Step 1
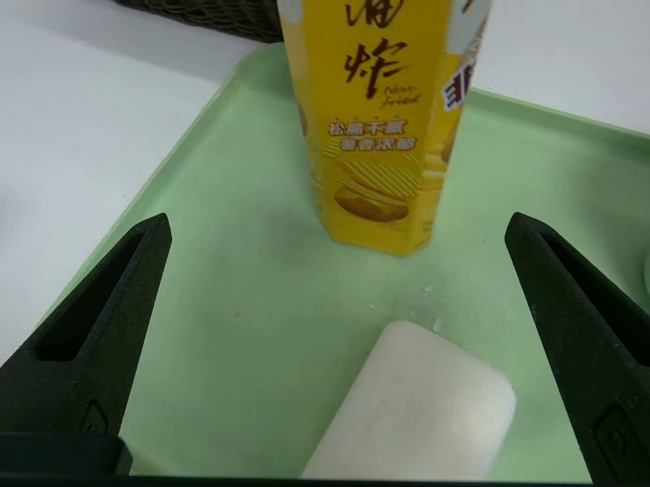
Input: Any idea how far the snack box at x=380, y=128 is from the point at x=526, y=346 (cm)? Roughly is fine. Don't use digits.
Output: Thirteen centimetres.
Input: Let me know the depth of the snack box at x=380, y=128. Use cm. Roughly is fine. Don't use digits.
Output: Fifteen centimetres.
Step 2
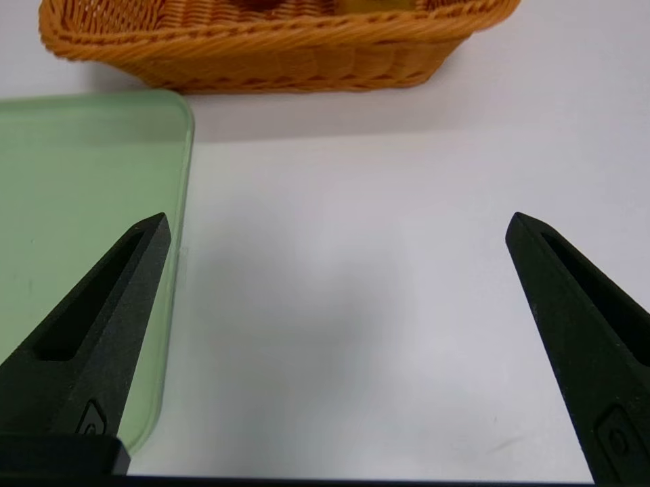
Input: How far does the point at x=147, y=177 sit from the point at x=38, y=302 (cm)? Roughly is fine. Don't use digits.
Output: Eleven centimetres.
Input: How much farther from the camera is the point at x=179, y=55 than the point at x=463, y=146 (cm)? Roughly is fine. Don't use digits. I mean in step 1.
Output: Six centimetres.
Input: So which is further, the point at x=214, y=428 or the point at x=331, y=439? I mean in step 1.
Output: The point at x=214, y=428.
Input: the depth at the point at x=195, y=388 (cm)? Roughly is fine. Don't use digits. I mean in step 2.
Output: Twenty-six centimetres.
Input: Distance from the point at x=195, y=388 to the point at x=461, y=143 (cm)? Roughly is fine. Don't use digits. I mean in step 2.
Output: Twenty-four centimetres.
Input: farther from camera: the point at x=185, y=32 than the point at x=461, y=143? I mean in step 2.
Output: Nope.
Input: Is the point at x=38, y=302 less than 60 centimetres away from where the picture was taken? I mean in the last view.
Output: Yep.
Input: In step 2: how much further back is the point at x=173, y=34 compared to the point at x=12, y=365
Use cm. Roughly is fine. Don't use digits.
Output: Nineteen centimetres.
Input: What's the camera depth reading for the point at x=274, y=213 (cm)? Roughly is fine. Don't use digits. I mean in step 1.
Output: Twenty-five centimetres.
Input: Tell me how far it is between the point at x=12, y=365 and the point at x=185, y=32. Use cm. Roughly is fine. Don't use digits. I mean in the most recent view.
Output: Twenty-four centimetres.
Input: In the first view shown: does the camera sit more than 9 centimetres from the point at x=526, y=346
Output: Yep.
